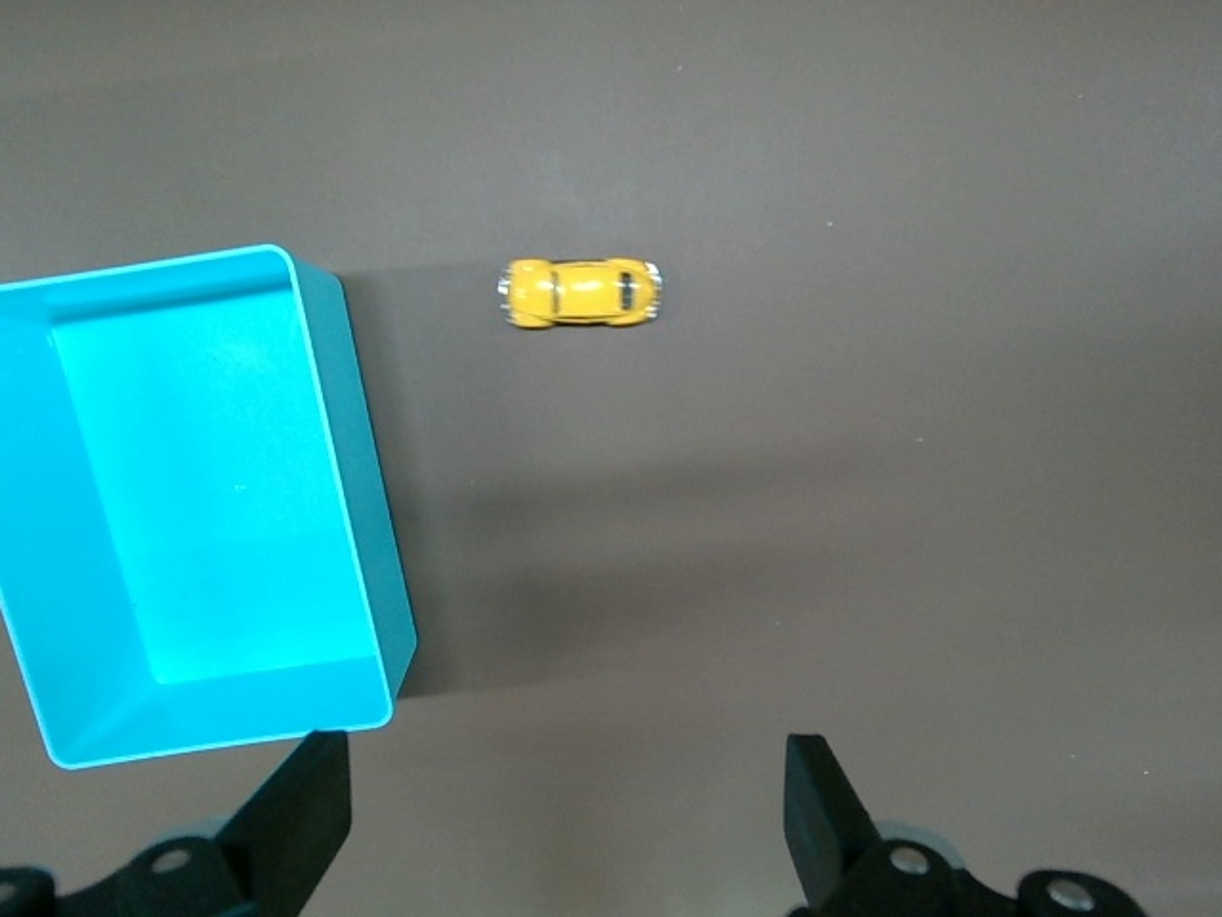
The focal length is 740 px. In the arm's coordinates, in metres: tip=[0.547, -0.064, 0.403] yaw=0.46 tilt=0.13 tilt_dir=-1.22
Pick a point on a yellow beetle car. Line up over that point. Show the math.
Yellow beetle car: pixel (617, 291)
Going straight down, the gripper lands at: (610, 433)
Offset right in the picture ~ 0.007 m
Offset up in the picture ~ 0.105 m
Picture right, in the arm's axes = (cos(yaw), sin(yaw)) = (cos(0.46), sin(0.46)) = (0.896, 0.444)
Picture up, in the arm's axes = (-sin(yaw), cos(yaw)) = (-0.444, 0.896)
Move = offset right * picture right + offset up * picture up = 0.007 * (0.896, 0.444) + 0.105 * (-0.444, 0.896) = (-0.040, 0.097) m
New position = tip + move = (0.547, -0.064) + (-0.040, 0.097) = (0.507, 0.033) m
Distance to move = sqrt((-0.040)**2 + 0.097**2) = 0.105 m
Lined up to begin with (within 0.02 m)? 0.105 >= 0.02, so no
